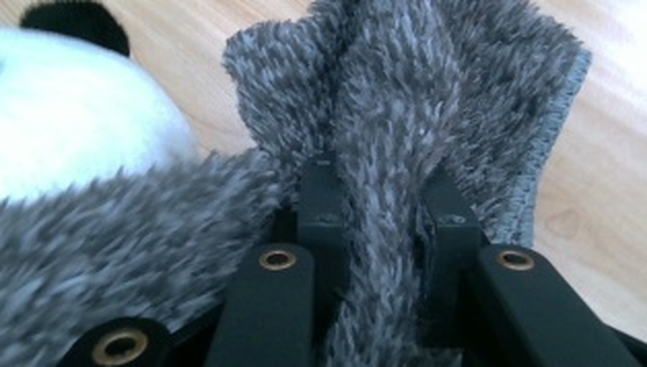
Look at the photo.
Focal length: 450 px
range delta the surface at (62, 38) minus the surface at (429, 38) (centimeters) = 4
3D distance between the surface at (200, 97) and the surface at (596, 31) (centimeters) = 19
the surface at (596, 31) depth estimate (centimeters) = 21
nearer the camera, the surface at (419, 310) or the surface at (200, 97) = surface at (419, 310)
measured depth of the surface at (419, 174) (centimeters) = 9
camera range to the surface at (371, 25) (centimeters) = 9
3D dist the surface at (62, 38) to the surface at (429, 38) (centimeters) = 11
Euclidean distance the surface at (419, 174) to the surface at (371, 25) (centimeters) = 3
